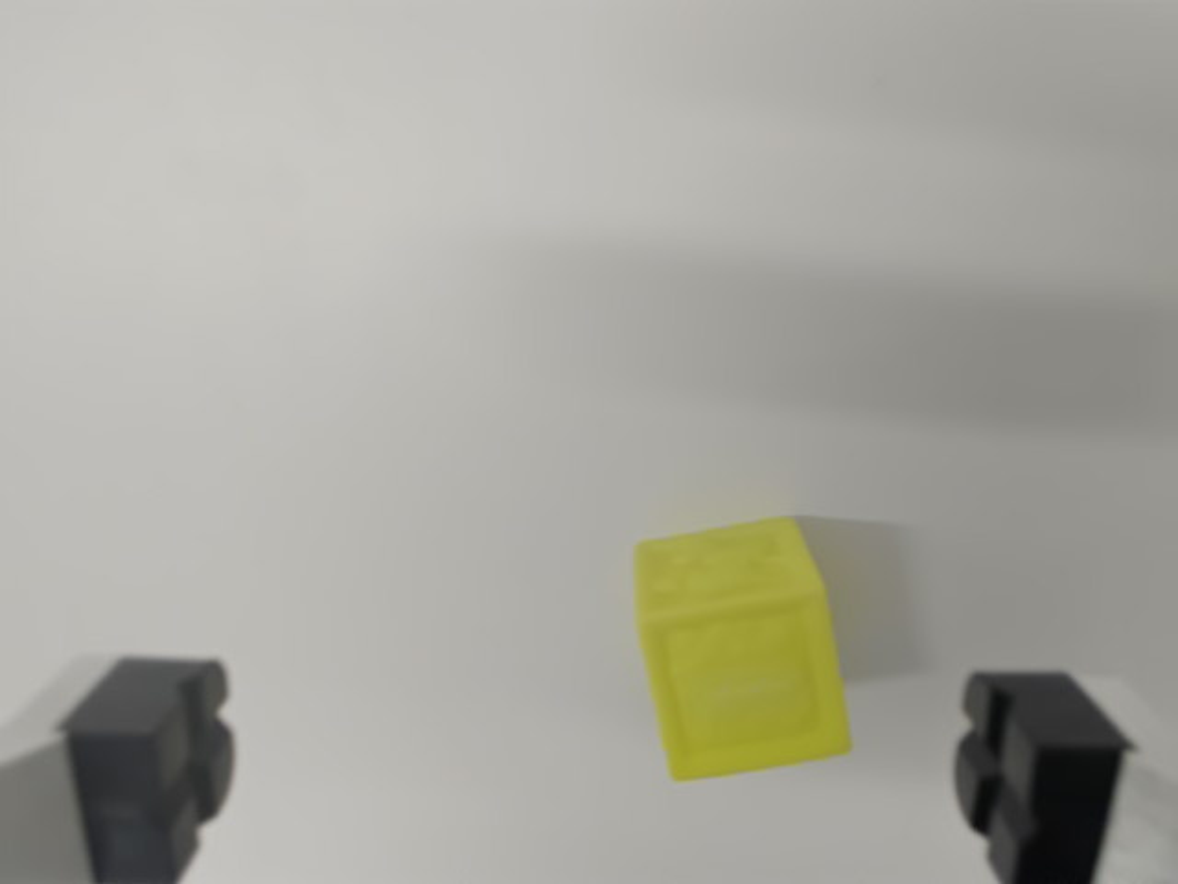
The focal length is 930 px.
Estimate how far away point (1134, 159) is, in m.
0.275
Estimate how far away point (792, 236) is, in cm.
28.3
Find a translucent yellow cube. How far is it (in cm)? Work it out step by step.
Position in the image: (742, 645)
Edges: (717, 528), (762, 769)
Size in the image = sqrt((762 - 717)^2 + (769 - 528)^2) = 245 px
Real size: about 7.5 cm
Distance = focal length * real size / size in the image = 930 * 7.5 / 245 = 28.5 cm
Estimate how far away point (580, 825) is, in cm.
34.3
